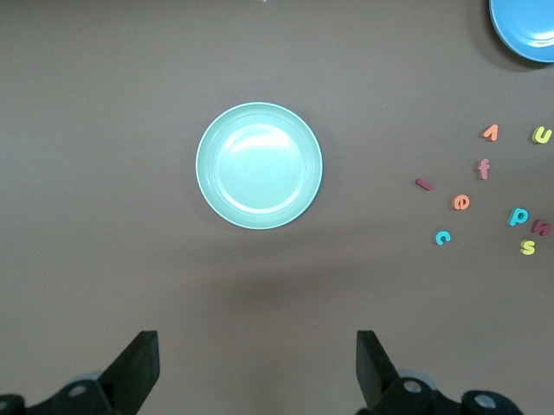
- the green plate at column 258, row 167 width (real) (centimetres): 19.9
